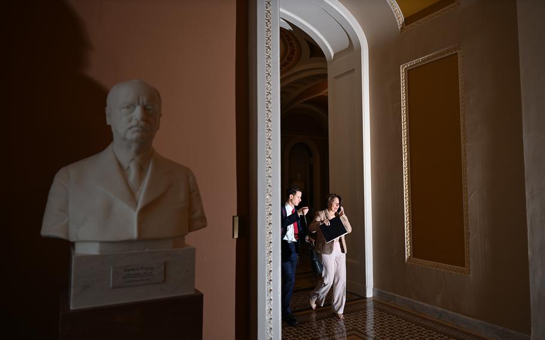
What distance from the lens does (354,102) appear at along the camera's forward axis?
5668 mm

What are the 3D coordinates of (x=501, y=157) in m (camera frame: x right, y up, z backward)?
(2.36, 0.13, -3.91)

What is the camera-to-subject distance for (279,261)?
2561 millimetres

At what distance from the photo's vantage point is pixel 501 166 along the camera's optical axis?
3.91 meters

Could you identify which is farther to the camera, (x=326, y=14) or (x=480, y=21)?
(x=326, y=14)

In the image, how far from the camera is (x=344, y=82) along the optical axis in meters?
5.91

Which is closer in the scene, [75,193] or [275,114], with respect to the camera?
[75,193]

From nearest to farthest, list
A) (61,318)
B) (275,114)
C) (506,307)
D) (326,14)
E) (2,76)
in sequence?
(61,318)
(2,76)
(275,114)
(506,307)
(326,14)

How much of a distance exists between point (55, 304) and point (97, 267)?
2.27ft

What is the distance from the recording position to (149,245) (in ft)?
5.42

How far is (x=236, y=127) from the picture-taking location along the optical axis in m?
2.55

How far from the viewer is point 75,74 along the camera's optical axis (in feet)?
6.80

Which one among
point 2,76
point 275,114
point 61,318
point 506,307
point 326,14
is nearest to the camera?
point 61,318

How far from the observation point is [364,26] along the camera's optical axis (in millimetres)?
5500

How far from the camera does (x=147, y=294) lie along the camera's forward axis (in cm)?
161

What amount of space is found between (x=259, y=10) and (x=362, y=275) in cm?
407

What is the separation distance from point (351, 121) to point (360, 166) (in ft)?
2.46

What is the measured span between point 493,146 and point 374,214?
6.17 feet

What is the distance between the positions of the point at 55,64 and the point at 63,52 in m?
0.08

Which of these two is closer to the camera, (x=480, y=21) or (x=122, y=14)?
(x=122, y=14)

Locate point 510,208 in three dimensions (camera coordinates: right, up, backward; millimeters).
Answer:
(2396, -383, -3818)

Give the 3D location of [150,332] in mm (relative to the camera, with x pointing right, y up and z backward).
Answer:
(-512, -683, -1594)

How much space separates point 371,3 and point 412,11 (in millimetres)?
549
